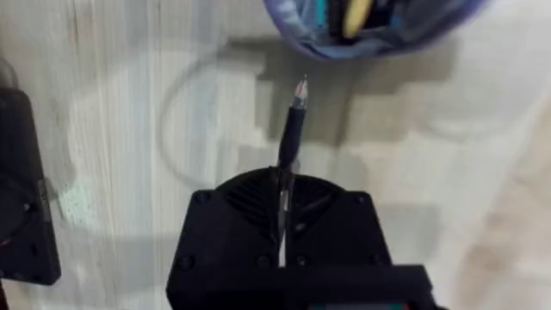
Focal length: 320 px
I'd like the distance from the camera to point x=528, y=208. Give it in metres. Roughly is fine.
0.25 metres
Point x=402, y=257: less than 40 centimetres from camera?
Yep
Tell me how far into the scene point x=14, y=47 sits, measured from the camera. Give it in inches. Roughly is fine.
9 inches
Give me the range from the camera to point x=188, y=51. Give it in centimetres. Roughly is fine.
23 centimetres
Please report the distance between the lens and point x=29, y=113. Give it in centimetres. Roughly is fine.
25 centimetres
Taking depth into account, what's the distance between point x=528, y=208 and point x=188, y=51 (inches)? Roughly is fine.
12 inches
